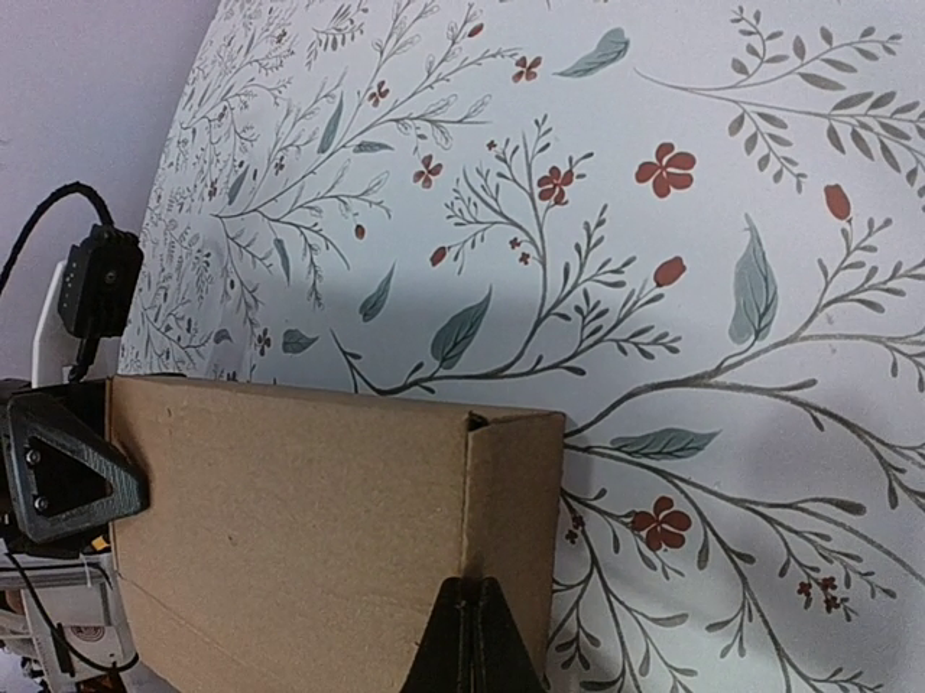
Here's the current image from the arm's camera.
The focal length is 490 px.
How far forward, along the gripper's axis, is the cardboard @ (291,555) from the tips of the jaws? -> 2.0 cm ahead.
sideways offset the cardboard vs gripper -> 4.7 cm left to line up with the cardboard.
